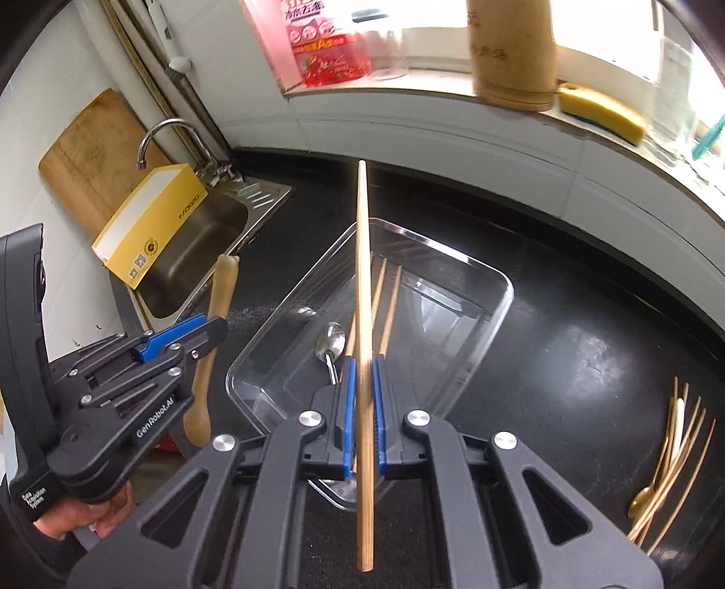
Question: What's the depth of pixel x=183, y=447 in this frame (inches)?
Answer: 11.2 in

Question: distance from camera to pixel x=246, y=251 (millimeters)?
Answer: 435 mm

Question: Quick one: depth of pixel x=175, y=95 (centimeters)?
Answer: 48.2 cm

